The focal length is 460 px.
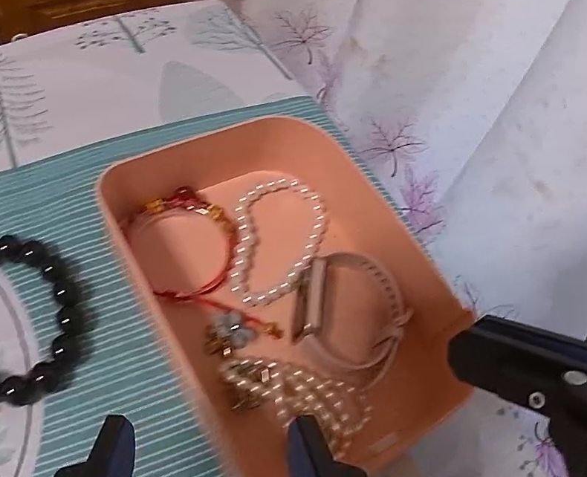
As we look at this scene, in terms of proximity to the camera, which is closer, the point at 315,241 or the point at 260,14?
the point at 315,241

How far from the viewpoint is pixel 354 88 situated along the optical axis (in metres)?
0.472

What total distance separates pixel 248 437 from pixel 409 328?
10.6 cm

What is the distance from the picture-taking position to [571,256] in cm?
30.4

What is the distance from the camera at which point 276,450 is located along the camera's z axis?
193 millimetres

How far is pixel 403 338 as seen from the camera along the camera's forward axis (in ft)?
0.788

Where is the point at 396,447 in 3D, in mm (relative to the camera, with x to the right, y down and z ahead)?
(46, 85, 174)

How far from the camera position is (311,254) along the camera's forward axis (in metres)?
0.256

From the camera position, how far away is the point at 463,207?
1.257ft

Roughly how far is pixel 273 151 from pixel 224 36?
16.3 cm

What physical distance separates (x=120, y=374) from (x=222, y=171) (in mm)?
128

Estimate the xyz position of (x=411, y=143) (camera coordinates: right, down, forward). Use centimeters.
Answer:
(14.2, -11.5, 52.7)

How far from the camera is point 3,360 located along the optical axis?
18.4cm

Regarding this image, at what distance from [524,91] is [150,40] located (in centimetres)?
29.8

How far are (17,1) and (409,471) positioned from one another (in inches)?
34.05

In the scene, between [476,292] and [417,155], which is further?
[417,155]

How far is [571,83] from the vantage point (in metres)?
0.260

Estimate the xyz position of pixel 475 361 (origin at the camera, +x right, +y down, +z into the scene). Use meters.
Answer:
(0.061, 0.038, 0.137)

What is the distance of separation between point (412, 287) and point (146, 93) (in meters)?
0.222

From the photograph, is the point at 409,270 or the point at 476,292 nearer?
the point at 409,270

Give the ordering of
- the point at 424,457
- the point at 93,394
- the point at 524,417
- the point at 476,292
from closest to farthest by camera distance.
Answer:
the point at 93,394 → the point at 424,457 → the point at 524,417 → the point at 476,292

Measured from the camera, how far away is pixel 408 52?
427mm

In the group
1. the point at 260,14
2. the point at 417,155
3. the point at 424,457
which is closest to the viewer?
the point at 424,457
